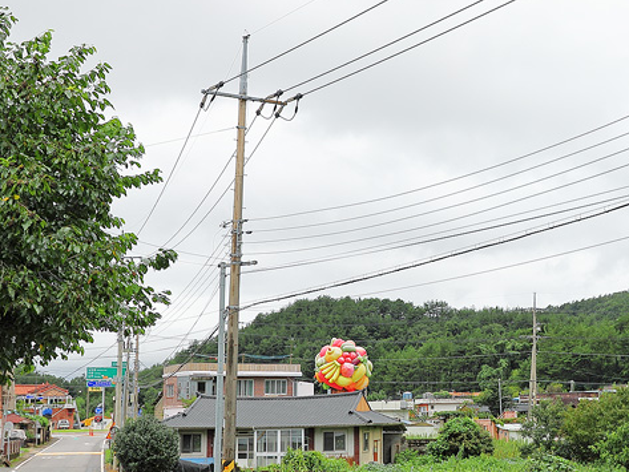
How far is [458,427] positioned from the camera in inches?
1603

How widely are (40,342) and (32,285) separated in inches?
55.7

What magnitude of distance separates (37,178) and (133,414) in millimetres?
43111

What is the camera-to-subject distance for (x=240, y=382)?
65.9m

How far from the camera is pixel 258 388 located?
68225 mm

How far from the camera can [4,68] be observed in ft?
37.9

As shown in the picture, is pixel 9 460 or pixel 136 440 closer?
pixel 136 440

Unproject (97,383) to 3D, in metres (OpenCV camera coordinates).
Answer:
(-12.77, 8.68, 50.68)

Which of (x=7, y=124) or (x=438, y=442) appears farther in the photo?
(x=438, y=442)

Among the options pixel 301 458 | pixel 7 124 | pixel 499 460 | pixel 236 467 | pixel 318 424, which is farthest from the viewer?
pixel 318 424

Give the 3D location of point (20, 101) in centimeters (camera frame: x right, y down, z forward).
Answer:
(-402, -184, 1160)

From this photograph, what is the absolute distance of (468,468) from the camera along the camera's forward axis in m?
30.6

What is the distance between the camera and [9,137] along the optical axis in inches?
454

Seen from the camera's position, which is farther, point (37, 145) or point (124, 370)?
point (124, 370)

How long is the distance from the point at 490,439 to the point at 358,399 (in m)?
9.31

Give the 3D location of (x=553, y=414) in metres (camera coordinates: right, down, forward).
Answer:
(11.11, 8.25, 39.79)

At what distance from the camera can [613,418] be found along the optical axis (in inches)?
1404

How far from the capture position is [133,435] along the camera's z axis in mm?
36267

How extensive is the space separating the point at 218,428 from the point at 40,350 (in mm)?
12604

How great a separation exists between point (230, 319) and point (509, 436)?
44.9 m

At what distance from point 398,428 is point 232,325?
2934 cm

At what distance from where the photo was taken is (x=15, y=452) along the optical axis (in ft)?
185

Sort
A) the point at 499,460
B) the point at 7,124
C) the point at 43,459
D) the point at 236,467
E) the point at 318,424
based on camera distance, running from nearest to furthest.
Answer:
the point at 7,124 < the point at 236,467 < the point at 499,460 < the point at 318,424 < the point at 43,459
